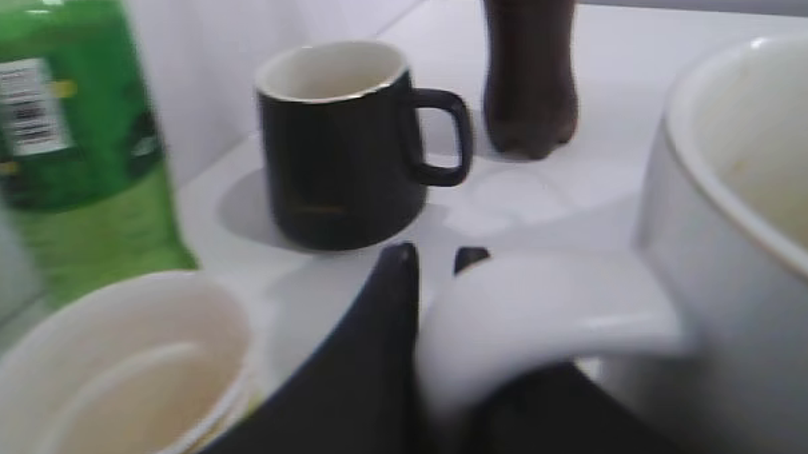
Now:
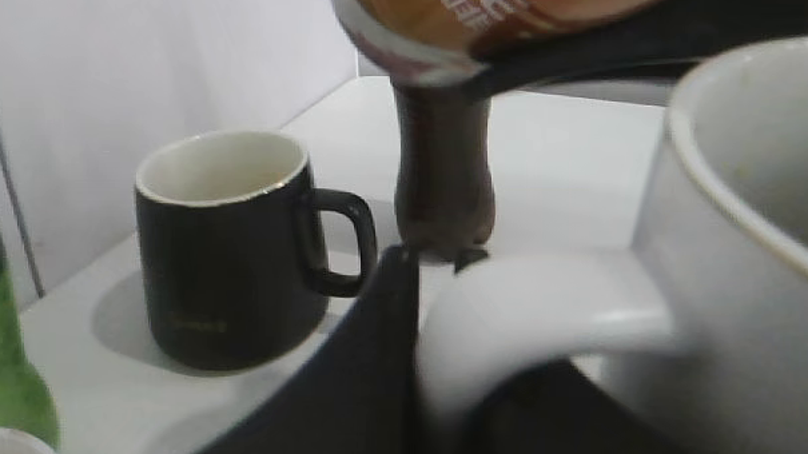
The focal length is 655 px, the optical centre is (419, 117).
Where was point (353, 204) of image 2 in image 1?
[450, 101]
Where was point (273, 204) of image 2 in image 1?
[380, 102]
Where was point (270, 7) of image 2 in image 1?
out of view
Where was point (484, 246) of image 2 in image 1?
[568, 147]
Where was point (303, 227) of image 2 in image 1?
[405, 124]
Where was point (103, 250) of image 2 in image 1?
[222, 151]
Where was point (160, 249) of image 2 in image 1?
[282, 142]
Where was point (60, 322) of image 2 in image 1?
[194, 210]
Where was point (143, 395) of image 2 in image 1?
[273, 268]
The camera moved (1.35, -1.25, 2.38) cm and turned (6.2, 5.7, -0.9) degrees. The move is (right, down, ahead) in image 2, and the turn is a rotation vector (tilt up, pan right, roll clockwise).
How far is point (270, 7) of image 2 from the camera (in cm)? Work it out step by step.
In image 1: out of view, so can't triangulate
Depth ~ 53.6 cm
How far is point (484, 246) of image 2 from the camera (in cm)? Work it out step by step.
In image 1: (568, 147)
Lens distortion: small
With the camera's turn undone = (568, 147) rotated by (-6.2, -5.7, 0.9) degrees = (501, 219)
Disparity in y = 219 - 246 = -27 px
Pixels from centre = 219 - 117 = 102 px
Depth = (focal length * move down - pixels from centre * move ahead) / disparity = (655 * (-1.25) - 102 * 2.38) / (-27) = (-818.75 - 242.76) / (-27) = -1061.51 / (-27) = 39.3 cm
